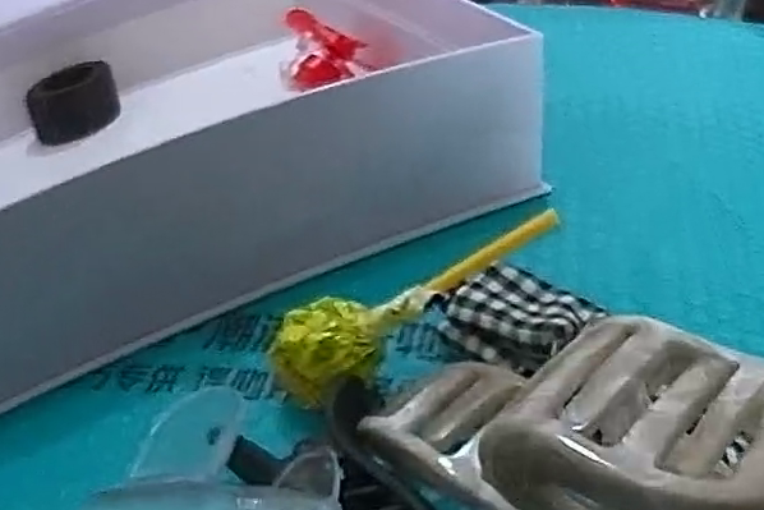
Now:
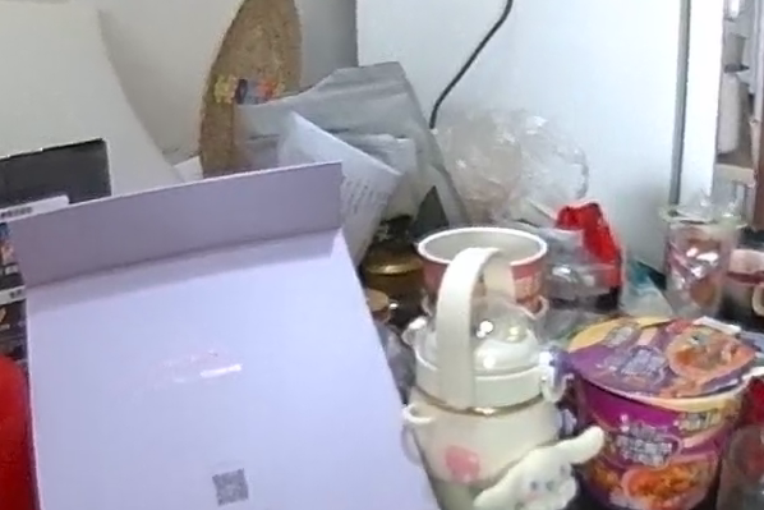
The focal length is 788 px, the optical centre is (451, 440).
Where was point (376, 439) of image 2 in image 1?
out of view
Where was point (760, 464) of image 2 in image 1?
out of view
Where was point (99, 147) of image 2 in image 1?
out of view
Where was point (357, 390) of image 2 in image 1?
out of view
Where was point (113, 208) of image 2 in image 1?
out of view
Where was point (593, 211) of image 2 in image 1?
out of view
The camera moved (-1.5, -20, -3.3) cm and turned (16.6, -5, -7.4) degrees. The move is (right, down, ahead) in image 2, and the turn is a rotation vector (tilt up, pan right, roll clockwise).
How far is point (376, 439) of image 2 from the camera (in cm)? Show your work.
Match in image 1: out of view, so can't triangulate
Estimated depth ≈ 45.7 cm
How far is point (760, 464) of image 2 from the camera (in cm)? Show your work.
Match in image 1: out of view, so can't triangulate
Estimated depth ≈ 43.9 cm
